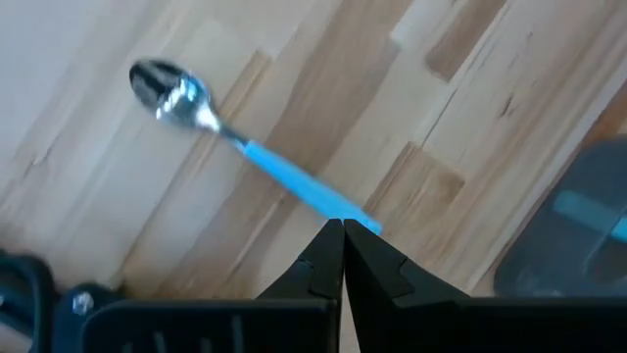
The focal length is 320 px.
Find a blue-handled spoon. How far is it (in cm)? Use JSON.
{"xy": [245, 147], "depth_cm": 17.3}
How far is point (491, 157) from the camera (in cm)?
18.8
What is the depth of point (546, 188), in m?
0.192
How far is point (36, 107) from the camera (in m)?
0.167
